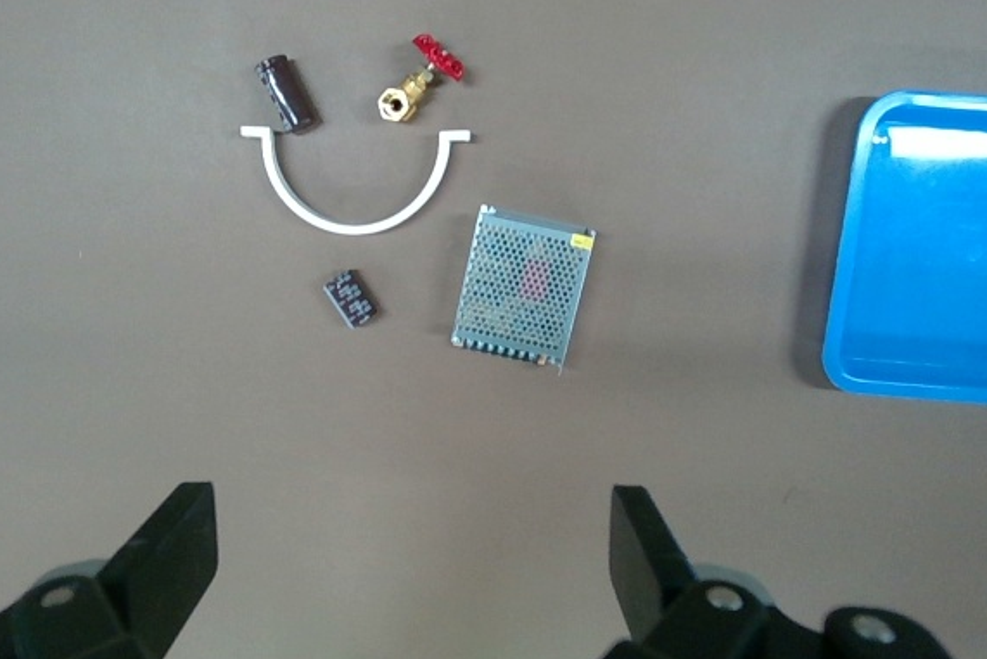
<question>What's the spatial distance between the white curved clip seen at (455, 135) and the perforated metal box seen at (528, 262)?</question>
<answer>approx. 125 millimeters</answer>
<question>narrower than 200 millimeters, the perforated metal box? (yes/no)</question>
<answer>yes</answer>
